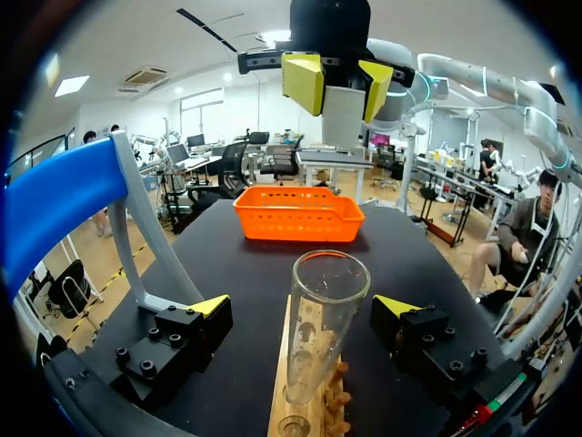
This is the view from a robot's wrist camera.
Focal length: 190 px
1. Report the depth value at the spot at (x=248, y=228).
About 429 mm
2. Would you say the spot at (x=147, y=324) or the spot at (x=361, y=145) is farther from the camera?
The spot at (x=361, y=145)
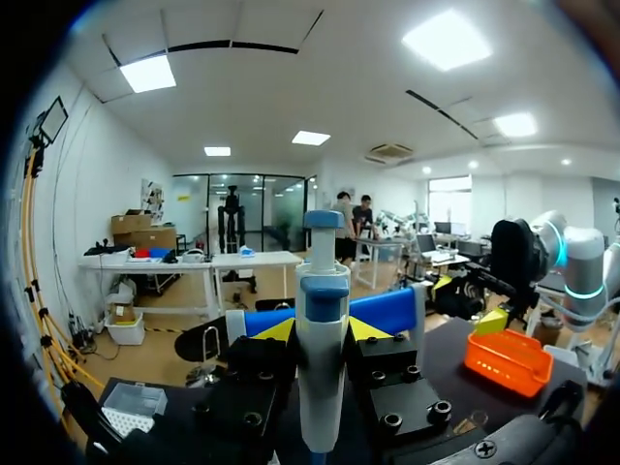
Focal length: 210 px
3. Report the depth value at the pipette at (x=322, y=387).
About 100 mm
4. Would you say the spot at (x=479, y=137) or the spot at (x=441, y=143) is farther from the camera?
The spot at (x=441, y=143)
